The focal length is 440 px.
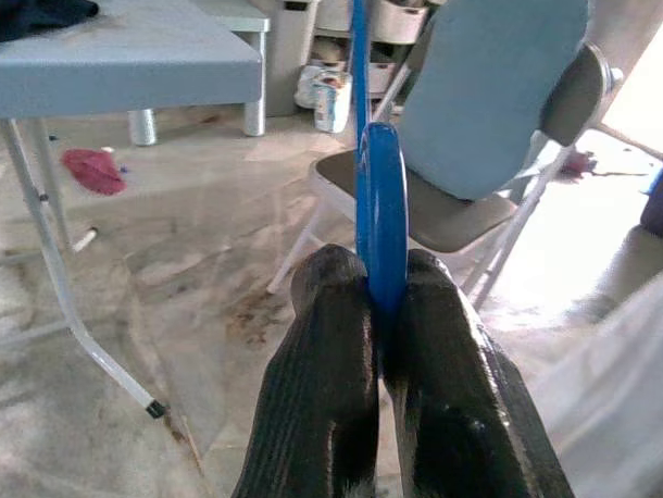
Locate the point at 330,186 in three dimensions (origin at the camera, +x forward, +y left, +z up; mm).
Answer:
(892, 1, 127)

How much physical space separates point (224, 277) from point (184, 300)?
0.124m

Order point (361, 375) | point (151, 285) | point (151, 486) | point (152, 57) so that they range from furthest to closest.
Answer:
point (151, 285) → point (151, 486) → point (152, 57) → point (361, 375)

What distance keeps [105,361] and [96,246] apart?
0.431 m

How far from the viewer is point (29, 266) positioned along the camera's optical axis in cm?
108.0

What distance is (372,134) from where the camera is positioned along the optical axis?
0.086m

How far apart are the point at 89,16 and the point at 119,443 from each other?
0.728 metres

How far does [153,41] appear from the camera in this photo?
0.407 m

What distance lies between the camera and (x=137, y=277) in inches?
44.10

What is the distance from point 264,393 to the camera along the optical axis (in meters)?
0.065

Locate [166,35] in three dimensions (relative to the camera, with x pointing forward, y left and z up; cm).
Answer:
(42.7, 16.0, 20.8)

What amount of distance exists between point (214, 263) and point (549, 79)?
0.899 m

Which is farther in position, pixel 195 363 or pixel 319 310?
pixel 195 363

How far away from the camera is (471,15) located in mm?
914

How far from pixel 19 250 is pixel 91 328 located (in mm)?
331

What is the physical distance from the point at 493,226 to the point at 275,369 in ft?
2.978

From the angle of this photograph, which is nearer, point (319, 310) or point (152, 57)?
point (319, 310)

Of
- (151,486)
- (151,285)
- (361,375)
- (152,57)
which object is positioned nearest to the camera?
(361,375)

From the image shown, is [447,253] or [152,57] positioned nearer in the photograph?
[152,57]

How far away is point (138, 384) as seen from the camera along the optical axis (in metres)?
0.872

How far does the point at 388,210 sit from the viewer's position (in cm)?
7.9

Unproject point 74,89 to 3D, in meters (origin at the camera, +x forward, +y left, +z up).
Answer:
(0.347, 0.202, 0.125)

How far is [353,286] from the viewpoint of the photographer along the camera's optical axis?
0.258 feet
